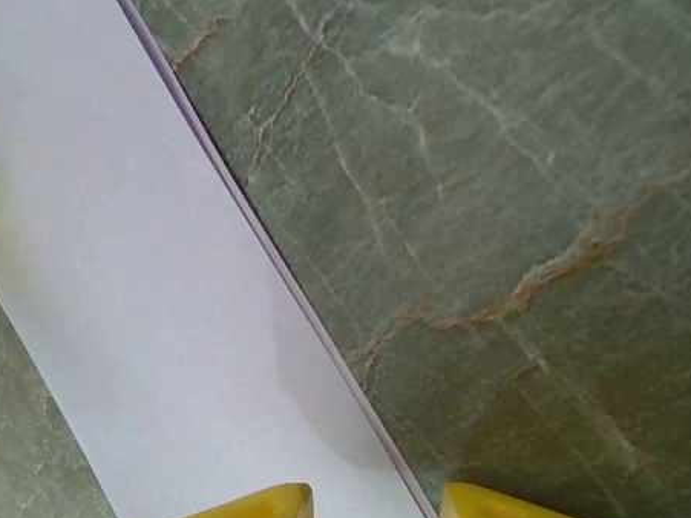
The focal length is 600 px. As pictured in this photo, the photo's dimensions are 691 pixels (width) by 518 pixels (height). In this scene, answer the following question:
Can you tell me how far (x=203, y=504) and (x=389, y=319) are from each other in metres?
0.08

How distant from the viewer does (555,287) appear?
6.9 centimetres

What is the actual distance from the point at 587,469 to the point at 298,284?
0.160 ft

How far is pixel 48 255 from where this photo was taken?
0.14 meters

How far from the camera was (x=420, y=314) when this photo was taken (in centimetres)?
8.1

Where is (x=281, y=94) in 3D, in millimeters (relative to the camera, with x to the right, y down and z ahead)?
(-9, -22, 84)

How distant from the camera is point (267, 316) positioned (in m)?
0.10

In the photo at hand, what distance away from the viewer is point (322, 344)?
95 millimetres

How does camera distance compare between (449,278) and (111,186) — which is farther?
(111,186)

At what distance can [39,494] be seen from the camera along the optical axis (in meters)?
0.19

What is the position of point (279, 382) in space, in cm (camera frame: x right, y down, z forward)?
(-1.1, 2.1, 10.4)

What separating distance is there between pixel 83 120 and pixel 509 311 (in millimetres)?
85

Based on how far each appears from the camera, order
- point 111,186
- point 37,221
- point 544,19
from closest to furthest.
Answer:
point 544,19 < point 111,186 < point 37,221

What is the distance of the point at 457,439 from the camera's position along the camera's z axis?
85mm

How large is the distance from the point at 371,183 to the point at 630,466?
0.05 metres

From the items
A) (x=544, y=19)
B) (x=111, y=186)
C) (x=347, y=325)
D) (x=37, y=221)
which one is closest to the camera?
(x=544, y=19)

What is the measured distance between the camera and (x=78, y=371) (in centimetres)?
14.7

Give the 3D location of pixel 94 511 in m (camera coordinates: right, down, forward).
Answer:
(-0.072, 0.072, 0.171)

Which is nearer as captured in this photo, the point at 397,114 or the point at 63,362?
the point at 397,114

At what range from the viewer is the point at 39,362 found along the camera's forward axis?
15.9 cm

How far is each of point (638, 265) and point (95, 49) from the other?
0.09m

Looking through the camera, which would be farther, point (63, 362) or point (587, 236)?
point (63, 362)

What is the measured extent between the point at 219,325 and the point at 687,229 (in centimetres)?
7.7
